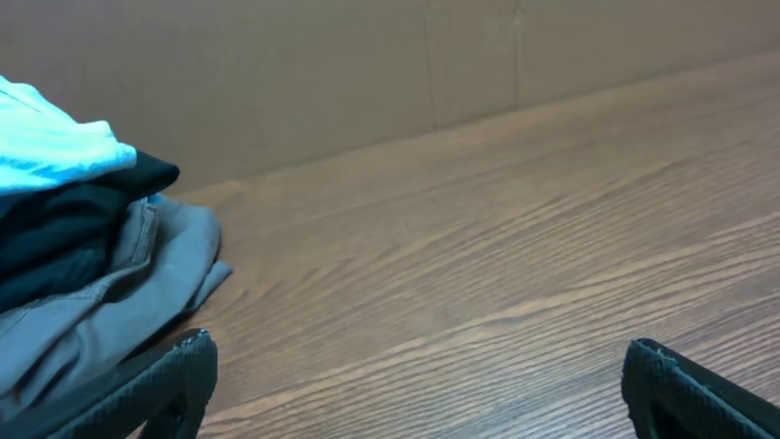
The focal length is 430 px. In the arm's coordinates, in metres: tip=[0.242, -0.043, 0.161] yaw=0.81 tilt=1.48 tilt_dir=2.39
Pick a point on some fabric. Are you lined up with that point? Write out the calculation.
Fabric: pixel (69, 335)
Spot straight below the gripper: below the picture
Gap right in the picture ≈ -0.249 m
Gap up in the picture ≈ 0.133 m
Picture right, in the arm's axes = (cos(yaw), sin(yaw)) = (cos(0.81), sin(0.81)) = (0.689, 0.724)
Picture up, in the arm's axes = (-sin(yaw), cos(yaw)) = (-0.724, 0.689)
Move = gap right * picture right + gap up * picture up = -0.249 * (0.689, 0.724) + 0.133 * (-0.724, 0.689) = (-0.268, -0.089) m
New position = tip + move = (0.242, -0.043) + (-0.268, -0.089) = (-0.026, -0.132) m
Distance to move = sqrt((-0.268)^2 + (-0.089)^2) = 0.282 m
Lined up (within 0.02 m)? 0.282 >= 0.02, so no
